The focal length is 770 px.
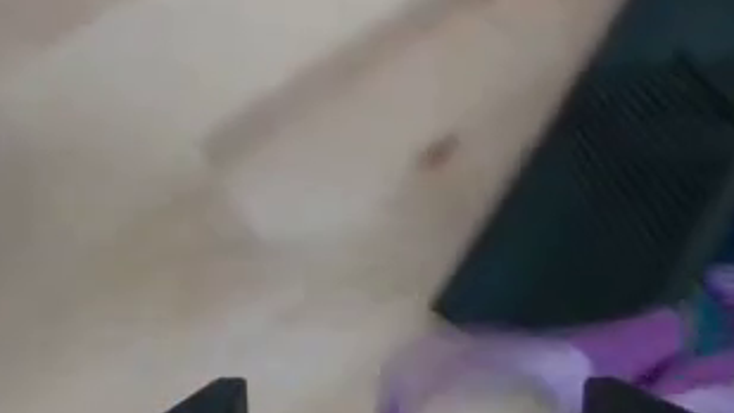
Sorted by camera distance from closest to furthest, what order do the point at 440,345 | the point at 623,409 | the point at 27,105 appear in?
the point at 623,409 < the point at 27,105 < the point at 440,345

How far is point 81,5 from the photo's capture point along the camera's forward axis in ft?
0.729

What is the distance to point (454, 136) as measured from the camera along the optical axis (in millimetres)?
270

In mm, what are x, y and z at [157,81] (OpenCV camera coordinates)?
(-62, -37, 231)

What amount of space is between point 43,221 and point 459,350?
143 millimetres

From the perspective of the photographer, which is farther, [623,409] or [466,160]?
[466,160]

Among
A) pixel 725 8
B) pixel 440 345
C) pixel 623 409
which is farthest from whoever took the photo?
pixel 725 8

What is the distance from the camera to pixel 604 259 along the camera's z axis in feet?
0.814

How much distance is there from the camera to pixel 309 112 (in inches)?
9.81

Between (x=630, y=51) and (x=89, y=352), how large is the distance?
0.217 meters

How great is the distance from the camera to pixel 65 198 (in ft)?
0.727

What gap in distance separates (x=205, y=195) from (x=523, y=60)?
123 millimetres

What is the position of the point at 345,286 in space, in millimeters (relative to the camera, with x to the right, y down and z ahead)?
(-7, 27, 255)

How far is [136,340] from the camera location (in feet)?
0.755

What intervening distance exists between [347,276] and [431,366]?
4.6 cm

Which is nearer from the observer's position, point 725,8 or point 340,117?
point 340,117

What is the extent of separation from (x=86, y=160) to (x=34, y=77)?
27 millimetres

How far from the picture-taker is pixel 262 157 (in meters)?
0.244

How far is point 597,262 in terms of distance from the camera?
0.817ft

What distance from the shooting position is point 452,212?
0.886ft

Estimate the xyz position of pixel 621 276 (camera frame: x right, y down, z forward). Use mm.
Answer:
(80, 22, 243)

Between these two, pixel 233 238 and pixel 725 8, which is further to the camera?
pixel 725 8
